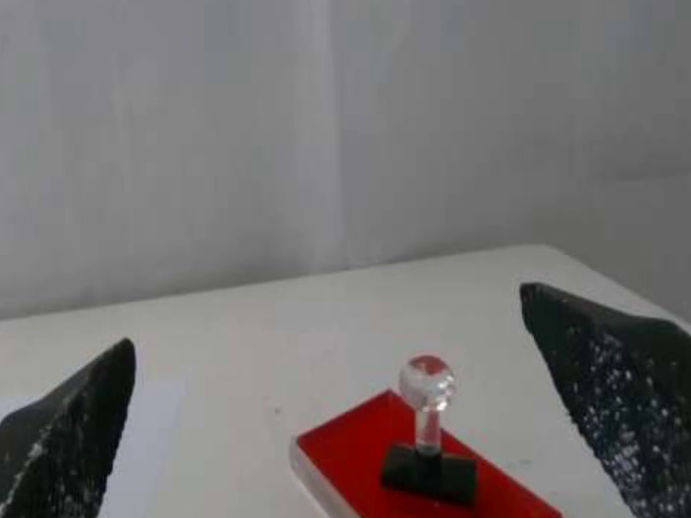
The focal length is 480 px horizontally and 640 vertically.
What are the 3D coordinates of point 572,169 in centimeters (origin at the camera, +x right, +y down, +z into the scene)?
(28.6, -8.5, 63.1)

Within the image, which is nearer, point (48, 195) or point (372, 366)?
point (372, 366)

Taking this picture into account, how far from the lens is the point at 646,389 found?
0.283ft

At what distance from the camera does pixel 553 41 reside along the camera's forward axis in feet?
1.946

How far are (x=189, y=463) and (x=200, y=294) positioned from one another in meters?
0.250

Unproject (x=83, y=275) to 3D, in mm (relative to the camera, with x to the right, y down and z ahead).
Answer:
(-315, 15, 544)

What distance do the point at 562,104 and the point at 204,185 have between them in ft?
1.458

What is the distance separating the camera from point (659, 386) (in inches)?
3.29

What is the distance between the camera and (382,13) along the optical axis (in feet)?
1.808

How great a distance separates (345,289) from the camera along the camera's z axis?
53.7 centimetres

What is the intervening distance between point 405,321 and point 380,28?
0.854ft

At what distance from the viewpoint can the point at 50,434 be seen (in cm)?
8.1

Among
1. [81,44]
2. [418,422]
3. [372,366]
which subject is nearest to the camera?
[418,422]

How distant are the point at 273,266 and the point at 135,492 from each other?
31.5 cm

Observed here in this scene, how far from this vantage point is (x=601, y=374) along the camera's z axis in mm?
98

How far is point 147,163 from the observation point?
0.534 metres

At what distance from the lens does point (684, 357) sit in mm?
89

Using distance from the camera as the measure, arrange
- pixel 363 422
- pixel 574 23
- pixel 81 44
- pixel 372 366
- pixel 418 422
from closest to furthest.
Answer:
pixel 418 422, pixel 363 422, pixel 372 366, pixel 81 44, pixel 574 23

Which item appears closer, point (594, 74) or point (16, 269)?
point (16, 269)

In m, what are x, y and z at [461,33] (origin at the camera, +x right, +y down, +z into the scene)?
(0.135, -0.199, 0.572)

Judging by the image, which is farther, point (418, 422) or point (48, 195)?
point (48, 195)

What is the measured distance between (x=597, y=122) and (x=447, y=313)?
0.311 metres

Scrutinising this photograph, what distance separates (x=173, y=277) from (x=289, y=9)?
27.3 cm
